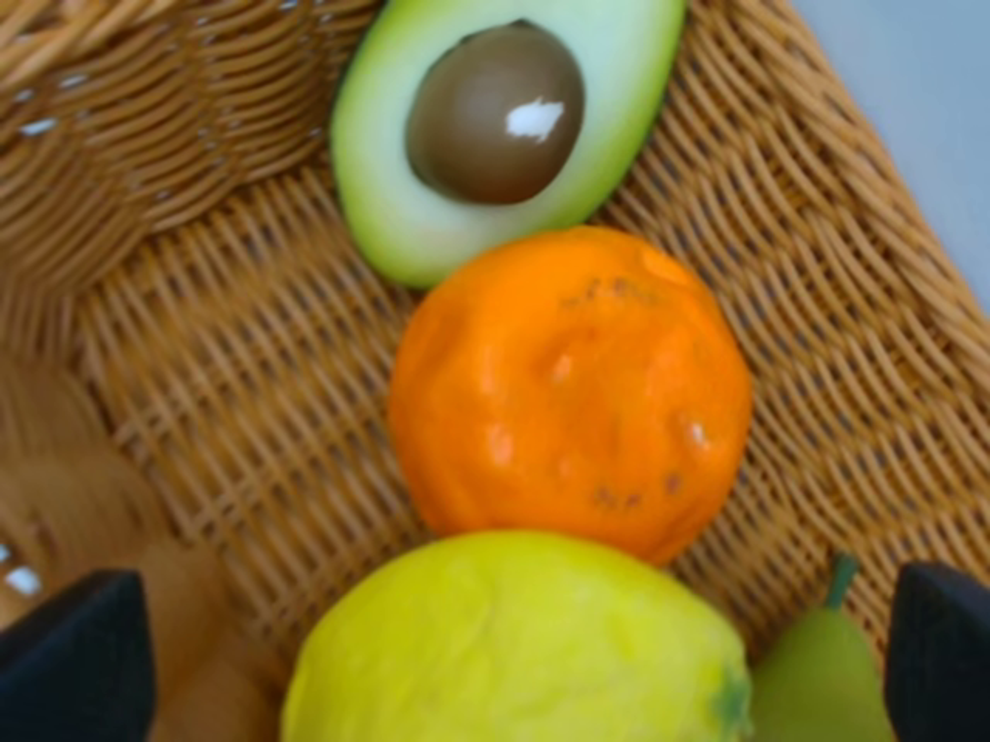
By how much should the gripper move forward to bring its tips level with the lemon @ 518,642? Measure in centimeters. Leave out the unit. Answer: 2.4
